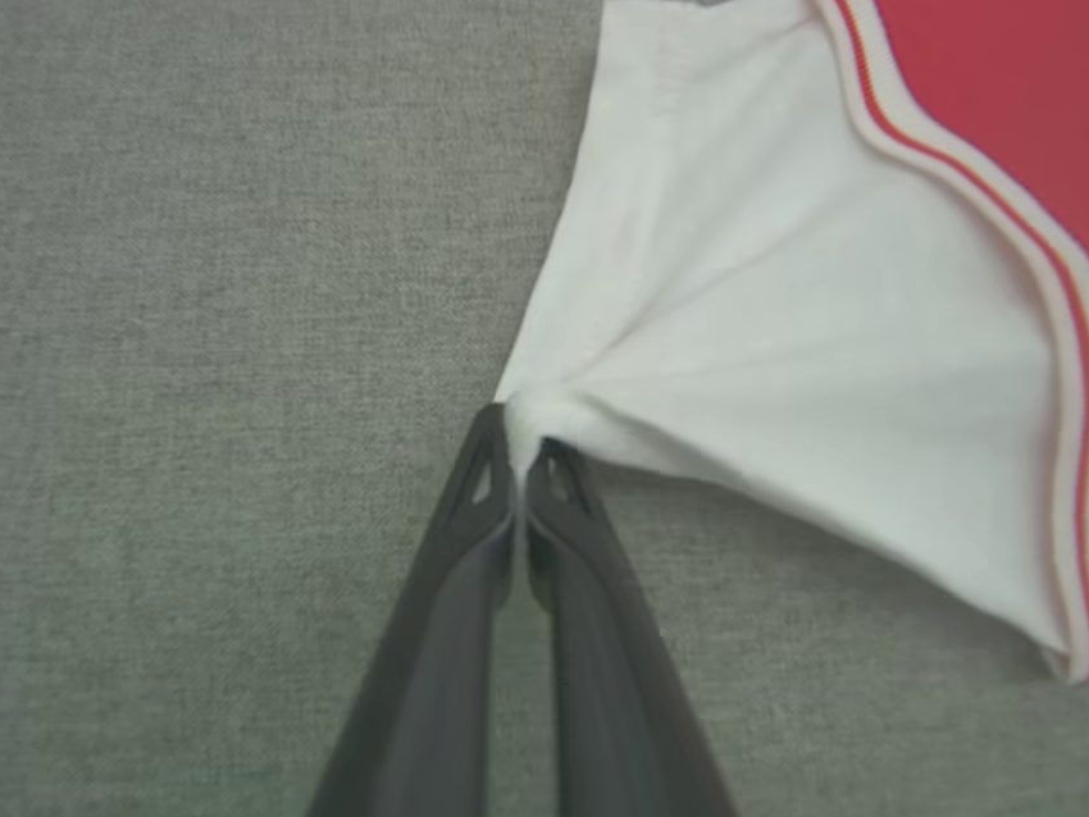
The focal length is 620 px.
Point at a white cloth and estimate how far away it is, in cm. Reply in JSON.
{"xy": [783, 345], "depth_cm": 11.8}
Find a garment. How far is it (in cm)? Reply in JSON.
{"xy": [925, 296], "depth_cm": 12.5}
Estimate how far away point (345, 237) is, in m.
0.13
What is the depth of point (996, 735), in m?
0.11
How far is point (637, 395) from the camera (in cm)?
10.8
